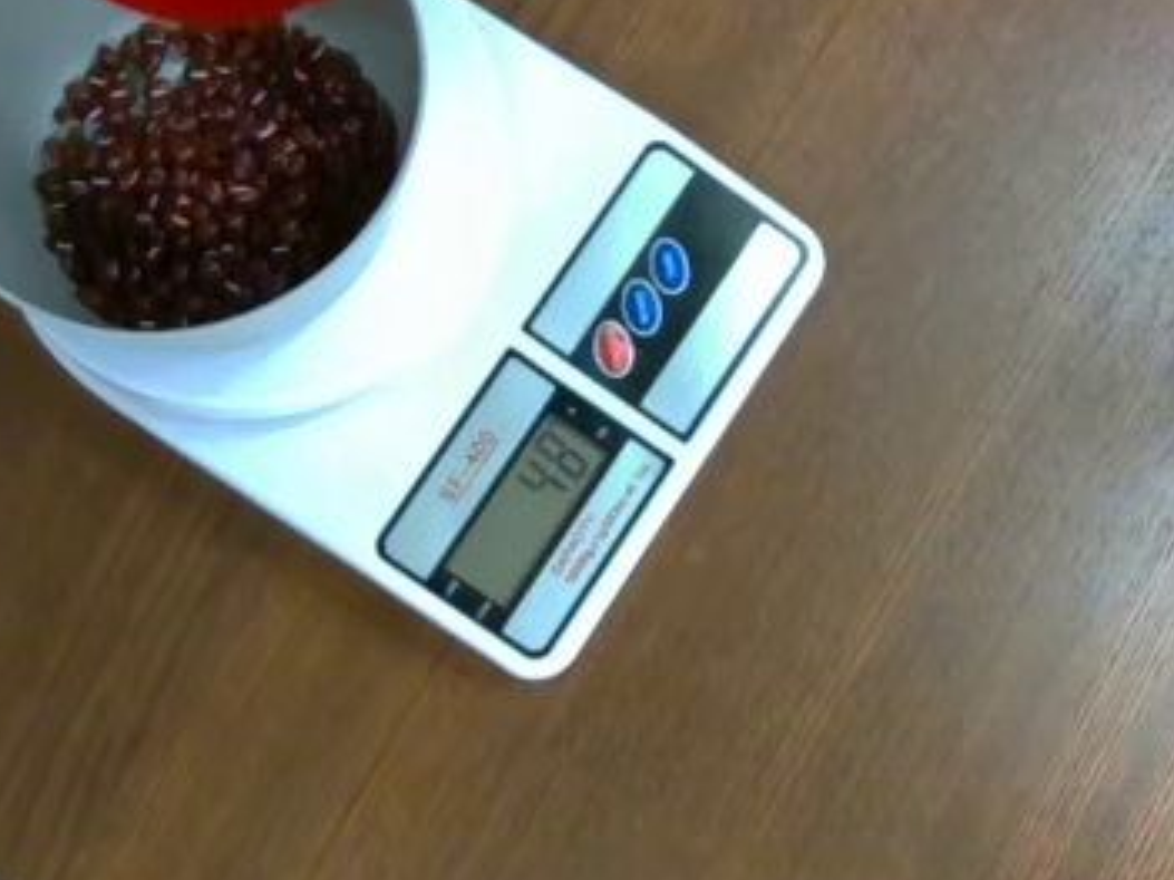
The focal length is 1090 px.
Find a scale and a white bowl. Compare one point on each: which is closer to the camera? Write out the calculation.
Scale: at (473, 429), depth ~ 29.8 cm
White bowl: at (5, 35), depth ~ 26.5 cm
Compare the depths: 26.5 < 29.8
Answer: white bowl
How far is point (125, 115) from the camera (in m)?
0.281
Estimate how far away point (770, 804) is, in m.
0.309
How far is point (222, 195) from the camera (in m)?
0.272
